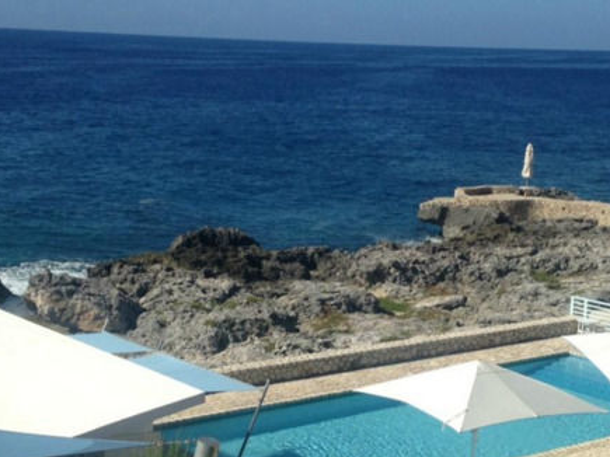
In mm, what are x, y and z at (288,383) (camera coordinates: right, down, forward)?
(-241, 2220, 16637)

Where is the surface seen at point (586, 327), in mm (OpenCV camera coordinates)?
(5049, 1772, 20783)

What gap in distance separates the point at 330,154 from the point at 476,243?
109 feet

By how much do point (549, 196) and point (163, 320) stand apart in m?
21.7

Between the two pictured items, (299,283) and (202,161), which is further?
(202,161)

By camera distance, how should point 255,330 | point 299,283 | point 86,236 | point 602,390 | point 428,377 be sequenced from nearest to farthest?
point 428,377, point 602,390, point 255,330, point 299,283, point 86,236

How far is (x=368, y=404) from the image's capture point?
16.4m

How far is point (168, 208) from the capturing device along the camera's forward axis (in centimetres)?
5173

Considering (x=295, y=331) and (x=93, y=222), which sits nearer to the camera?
(x=295, y=331)

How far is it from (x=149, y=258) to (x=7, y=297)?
4084 millimetres

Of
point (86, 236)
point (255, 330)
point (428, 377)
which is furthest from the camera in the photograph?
point (86, 236)

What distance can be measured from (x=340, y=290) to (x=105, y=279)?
5736mm

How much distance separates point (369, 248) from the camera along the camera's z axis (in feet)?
115

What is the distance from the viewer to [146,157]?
67.1 metres

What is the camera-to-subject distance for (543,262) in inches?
1237

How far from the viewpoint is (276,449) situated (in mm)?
14415

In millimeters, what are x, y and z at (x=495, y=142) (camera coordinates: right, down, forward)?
(12916, -5809, 79412)

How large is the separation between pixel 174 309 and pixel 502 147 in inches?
2120

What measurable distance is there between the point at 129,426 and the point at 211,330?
1290 cm

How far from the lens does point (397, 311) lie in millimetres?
26494

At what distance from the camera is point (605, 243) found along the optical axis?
34512 mm

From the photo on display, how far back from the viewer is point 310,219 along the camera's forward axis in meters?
49.9

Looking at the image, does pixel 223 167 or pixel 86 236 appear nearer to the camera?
pixel 86 236
